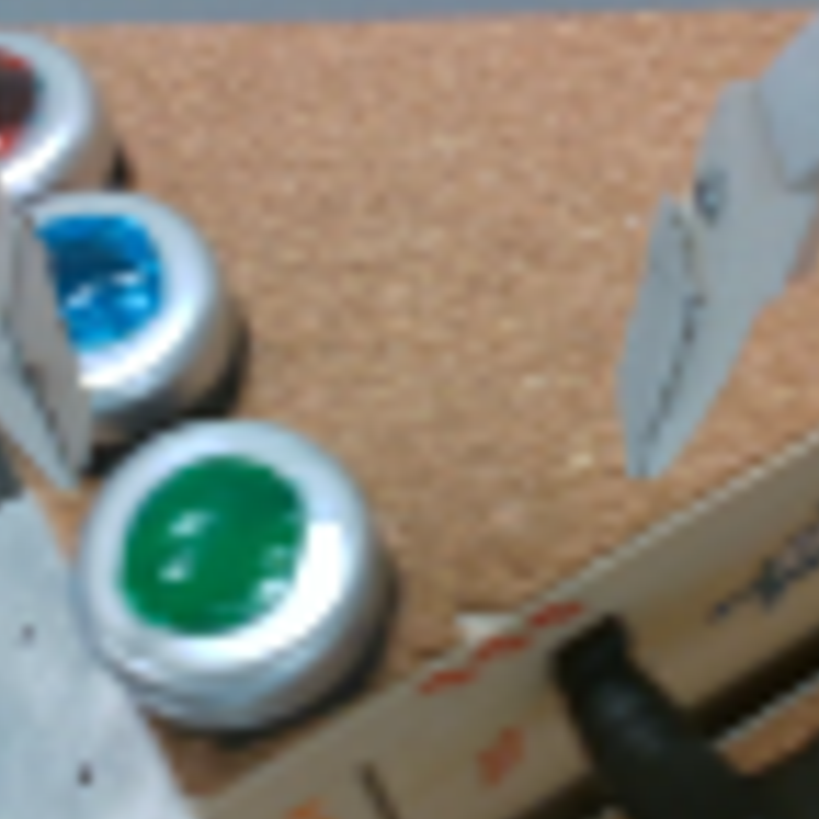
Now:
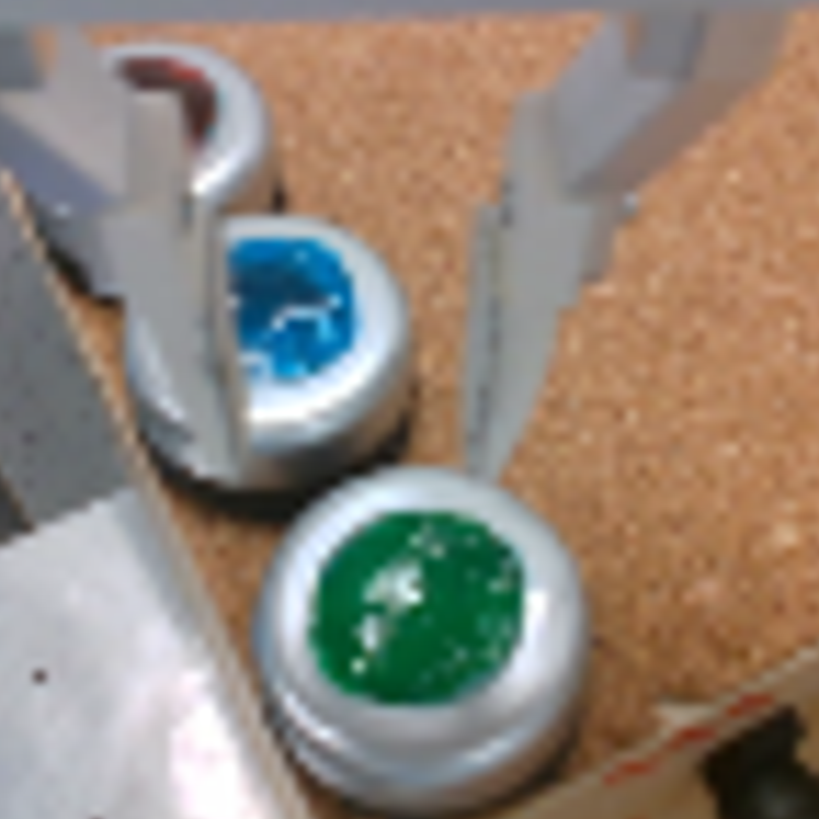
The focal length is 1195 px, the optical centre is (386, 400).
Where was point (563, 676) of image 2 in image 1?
[349, 597]
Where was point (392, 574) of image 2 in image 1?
[190, 519]
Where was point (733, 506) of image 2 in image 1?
[536, 434]
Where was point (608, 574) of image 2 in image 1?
[420, 504]
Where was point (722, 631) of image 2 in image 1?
[521, 548]
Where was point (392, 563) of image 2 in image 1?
[190, 509]
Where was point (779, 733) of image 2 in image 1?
[608, 641]
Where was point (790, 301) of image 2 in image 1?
[595, 241]
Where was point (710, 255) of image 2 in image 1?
[527, 200]
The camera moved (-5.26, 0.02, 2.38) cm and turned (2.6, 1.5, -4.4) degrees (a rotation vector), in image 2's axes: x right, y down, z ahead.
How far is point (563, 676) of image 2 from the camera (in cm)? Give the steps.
Match in image 1: (349, 597)
Lens distortion: small
With the camera's turn undone = (349, 597) rotated by (-2.6, -1.5, 4.4) degrees = (300, 649)
Disparity in x = 300 - 563 = -263 px
Pixels from centre = 300 - 386 = -86 px
Depth = (focal length × move right - pixels from centre × move ahead) / disparity = (1195 × (-5.26) - (-86) × 2.38) / (-263) = (-6285.7 - (-204.68)) / (-263) = -6081.02 / (-263) = 23.1 cm
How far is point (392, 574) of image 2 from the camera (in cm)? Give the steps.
Match in image 1: (190, 519)
Lens distortion: small
With the camera's turn undone = (190, 519) rotated by (-2.6, -1.5, 4.4) degrees = (146, 558)
Disparity in x = 146 - 392 = -246 px
Pixels from centre = 146 - 386 = -240 px
Depth = (focal length × move right - pixels from centre × move ahead) / disparity = (1195 × (-5.26) - (-240) × 2.38) / (-246) = (-6285.7 - (-571.2)) / (-246) = -5714.5 / (-246) = 23.2 cm
